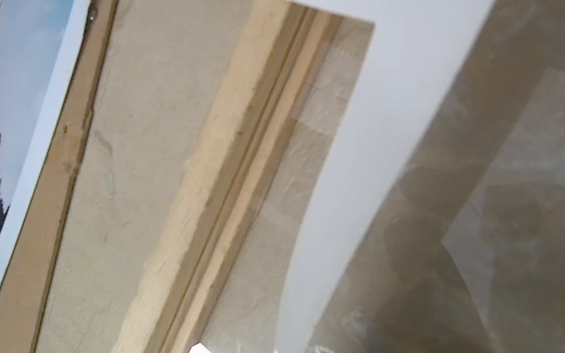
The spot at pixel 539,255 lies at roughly 103 millimetres from the camera.
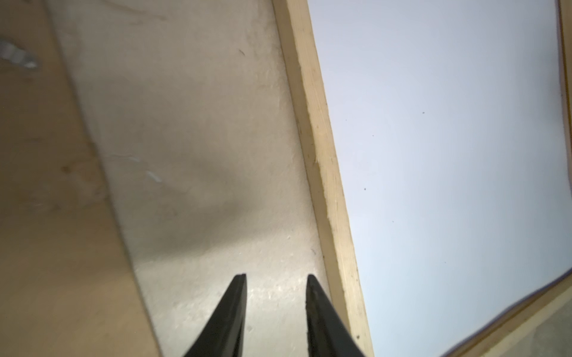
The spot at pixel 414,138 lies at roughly 176 millimetres from the camera.
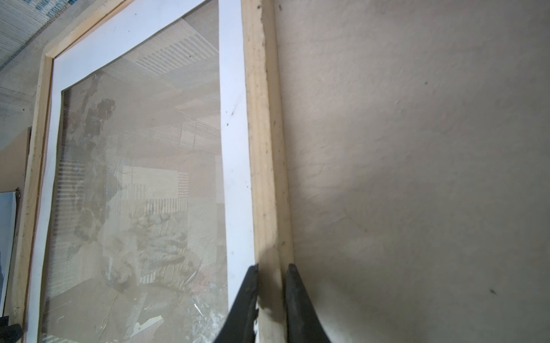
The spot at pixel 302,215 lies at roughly 110 millimetres from the camera.
